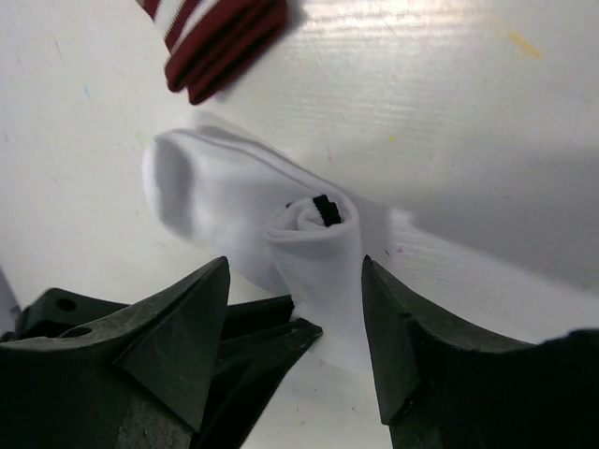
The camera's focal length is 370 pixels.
[request] What's the left-right separation from the fingertips to the white sock at (x=221, y=191)?
(A) left 5 cm
(B) right 5 cm
[reply] (A)
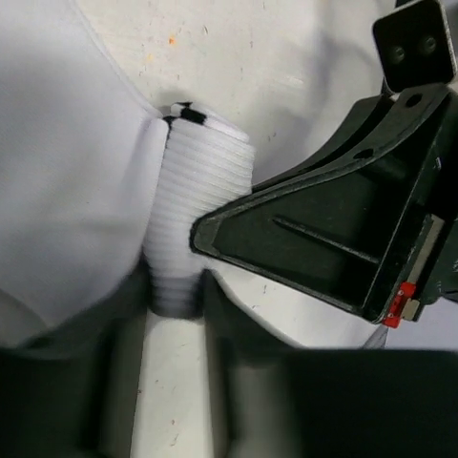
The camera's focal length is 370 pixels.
[request] What's the left-right separation from the fingertips to the white fabric at (x=26, y=147)?
(A) right 4 cm
(B) left 4 cm
[reply] (B)
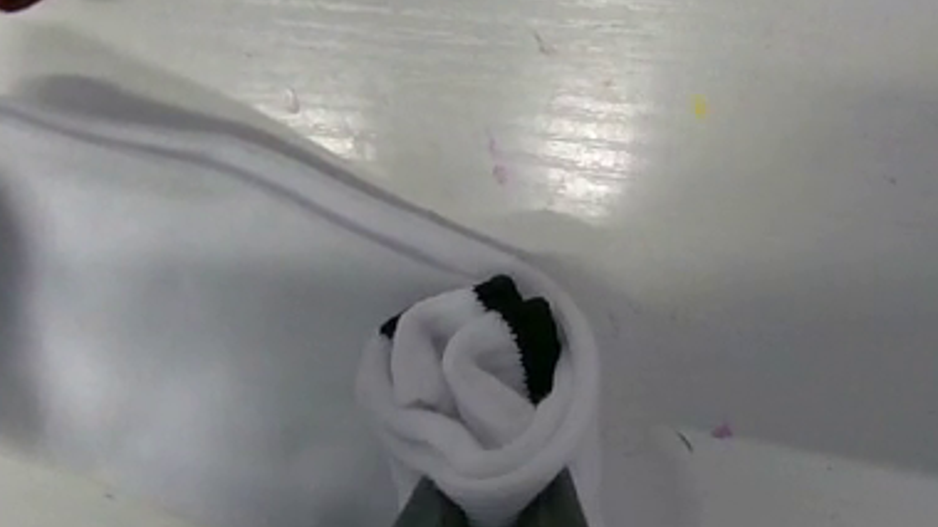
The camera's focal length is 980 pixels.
[request] What's the left-right separation from the fingertips to the white sock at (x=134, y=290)?
(A) left 7 cm
(B) right 7 cm
[reply] (A)
